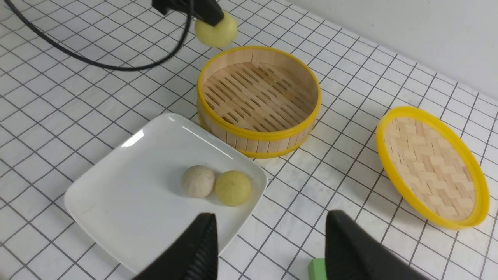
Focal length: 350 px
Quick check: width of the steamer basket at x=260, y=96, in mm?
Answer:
Approx. 226 mm
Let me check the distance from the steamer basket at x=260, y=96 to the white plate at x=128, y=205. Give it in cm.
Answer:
Approx. 29.9 cm
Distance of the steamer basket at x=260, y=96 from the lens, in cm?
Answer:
Approx. 66.2 cm
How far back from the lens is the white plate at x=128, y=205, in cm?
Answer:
Approx. 53.5 cm
